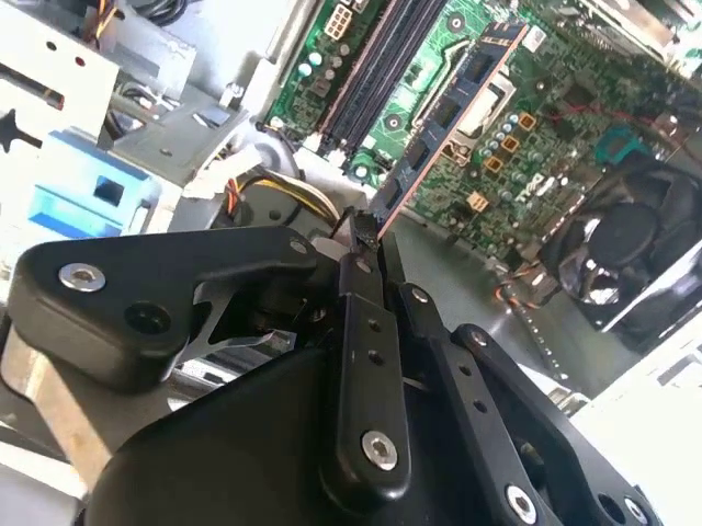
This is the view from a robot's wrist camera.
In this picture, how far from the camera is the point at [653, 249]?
235 mm.

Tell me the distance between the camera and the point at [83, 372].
66 mm.

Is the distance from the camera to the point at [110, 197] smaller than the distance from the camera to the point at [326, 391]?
No.

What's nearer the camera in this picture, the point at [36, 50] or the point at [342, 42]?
The point at [36, 50].

